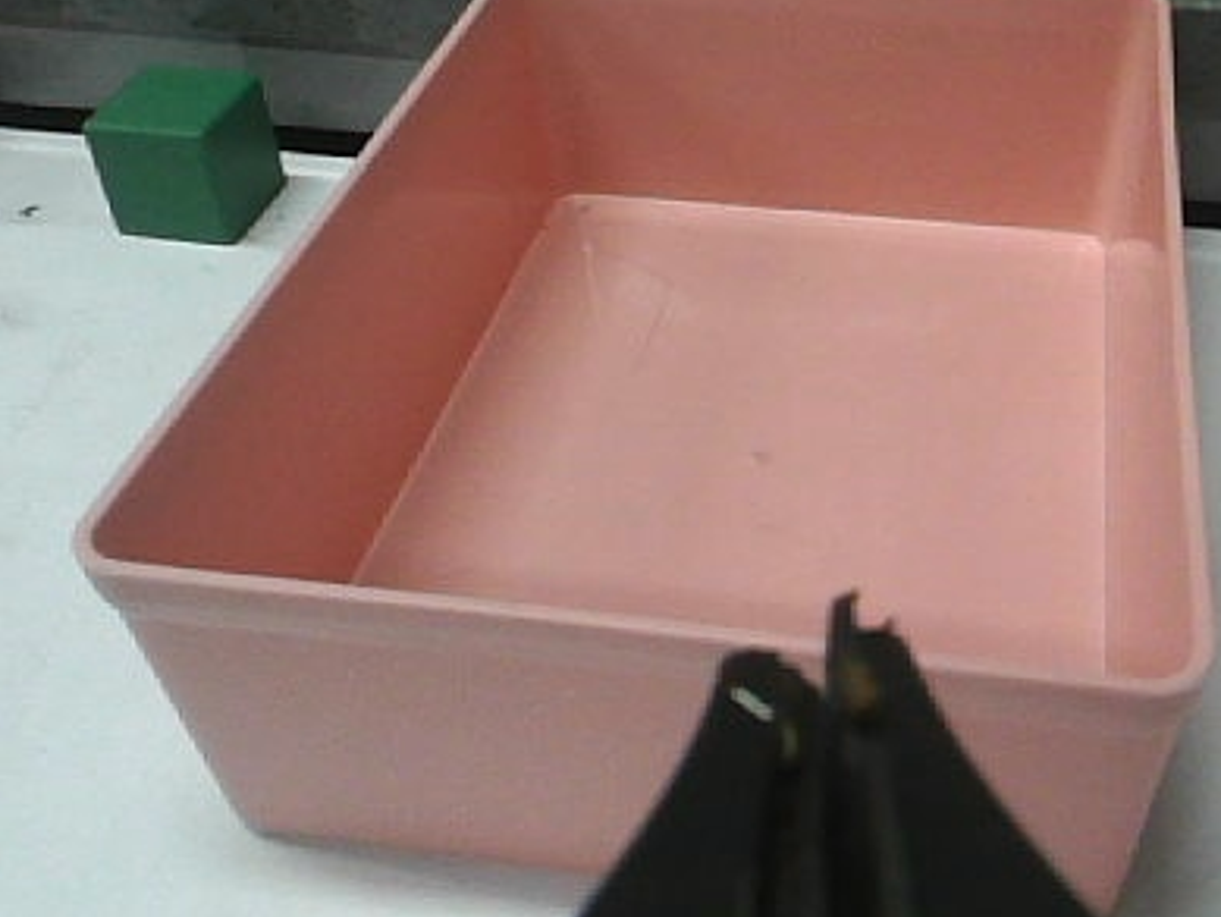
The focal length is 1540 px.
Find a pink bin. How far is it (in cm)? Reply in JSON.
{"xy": [732, 296], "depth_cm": 56.6}
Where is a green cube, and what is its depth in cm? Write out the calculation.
Location: (183, 142)
Opposite edges: (162, 68), (208, 241)
Apparent span = sqrt((208 - 162)^2 + (241 - 68)^2) = 179 px
Physical span ≈ 7.0 cm
Distance from the camera = focal length * physical span / apparent span = 1540 * 7.0 / 179 = 60.2 cm
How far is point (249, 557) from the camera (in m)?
0.399
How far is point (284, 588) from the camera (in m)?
0.322
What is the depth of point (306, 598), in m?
0.322
